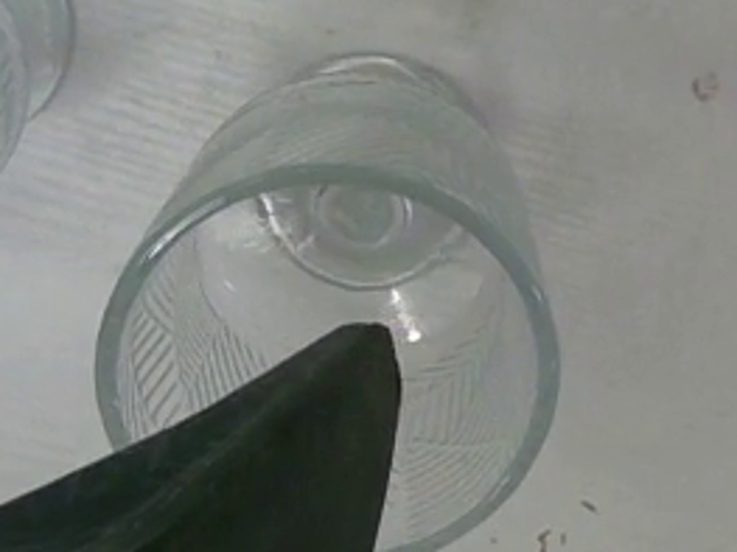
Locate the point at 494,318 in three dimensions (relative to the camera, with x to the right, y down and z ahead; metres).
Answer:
(0.022, 0.007, 0.208)

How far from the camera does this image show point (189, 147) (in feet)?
0.974

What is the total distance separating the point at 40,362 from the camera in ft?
1.045

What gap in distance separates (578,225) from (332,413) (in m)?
0.179

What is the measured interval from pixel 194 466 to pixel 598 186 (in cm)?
20.4

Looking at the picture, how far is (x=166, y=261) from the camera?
0.190 m

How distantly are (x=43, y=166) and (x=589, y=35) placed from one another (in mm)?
128

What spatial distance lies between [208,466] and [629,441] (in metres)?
0.230

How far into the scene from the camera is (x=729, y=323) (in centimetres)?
30.3

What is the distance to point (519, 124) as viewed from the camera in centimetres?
28.9

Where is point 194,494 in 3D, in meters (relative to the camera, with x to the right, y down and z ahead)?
(-0.012, 0.016, 0.098)

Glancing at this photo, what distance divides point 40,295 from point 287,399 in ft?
0.670

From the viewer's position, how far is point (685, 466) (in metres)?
0.319

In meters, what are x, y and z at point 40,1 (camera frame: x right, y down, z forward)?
(-0.068, -0.060, 0.283)

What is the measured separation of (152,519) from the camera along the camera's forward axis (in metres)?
0.093

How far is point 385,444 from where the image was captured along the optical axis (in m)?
0.151

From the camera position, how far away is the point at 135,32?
0.945 feet

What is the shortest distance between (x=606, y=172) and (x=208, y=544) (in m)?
0.210
